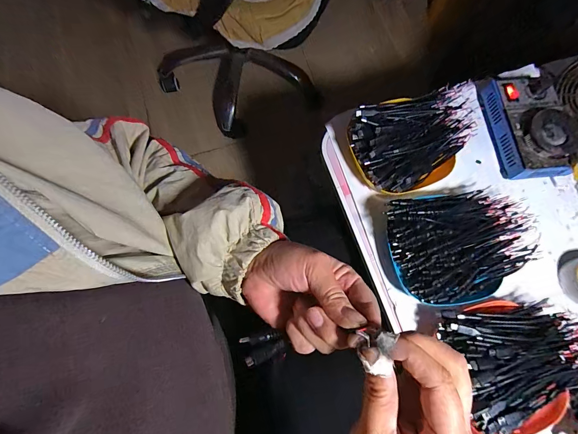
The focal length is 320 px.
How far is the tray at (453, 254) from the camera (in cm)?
39.7
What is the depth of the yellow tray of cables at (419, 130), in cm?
44.3
